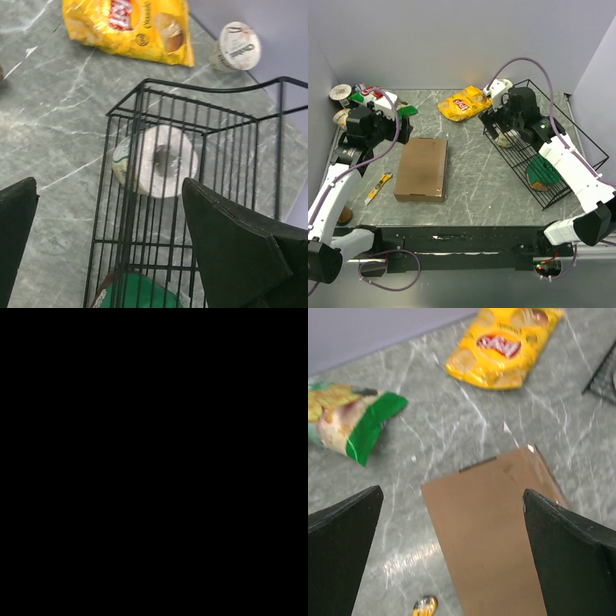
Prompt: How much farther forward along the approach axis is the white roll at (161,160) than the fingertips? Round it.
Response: 5 in

